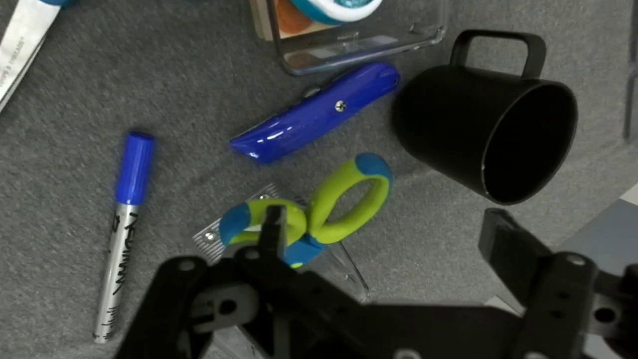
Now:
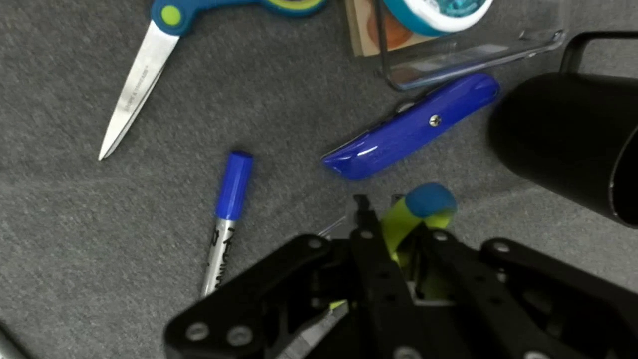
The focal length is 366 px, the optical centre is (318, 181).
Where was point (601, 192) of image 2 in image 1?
[476, 173]
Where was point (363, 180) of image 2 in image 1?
[273, 163]
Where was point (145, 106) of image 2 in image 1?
[23, 82]
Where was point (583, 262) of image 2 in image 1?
[476, 235]
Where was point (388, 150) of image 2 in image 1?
[296, 134]
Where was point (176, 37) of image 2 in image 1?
[57, 6]
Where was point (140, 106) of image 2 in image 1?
[17, 82]
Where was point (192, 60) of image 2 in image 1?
[79, 33]
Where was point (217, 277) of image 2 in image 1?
[120, 264]
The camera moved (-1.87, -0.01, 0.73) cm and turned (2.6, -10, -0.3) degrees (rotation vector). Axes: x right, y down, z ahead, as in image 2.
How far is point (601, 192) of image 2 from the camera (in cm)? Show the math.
In image 1: (476, 173)
Lens distortion: small
Corrected for the turn = (476, 173) rotated by (-2.6, 10, 0.3) degrees = (559, 191)
Disparity in x = 559 - 601 = -42 px
Pixels from centre = 559 - 318 = 241 px
Depth = (focal length * move right - pixels from centre * move ahead) / disparity = (366 * (-1.87) - 241 * 0.73) / (-42) = (-684.42 - 175.93) / (-42) = -860.35 / (-42) = 20.5 cm
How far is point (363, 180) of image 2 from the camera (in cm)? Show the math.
In image 1: (273, 163)
Lens distortion: small
Corrected for the turn = (273, 163) rotated by (-2.6, 10, 0.3) degrees = (337, 180)
Disparity in x = 337 - 363 = -26 px
Pixels from centre = 337 - 318 = 19 px
Depth = (focal length * move right - pixels from centre * move ahead) / disparity = (366 * (-1.87) - 19 * 0.73) / (-26) = (-684.42 - 13.87) / (-26) = -698.29 / (-26) = 26.9 cm
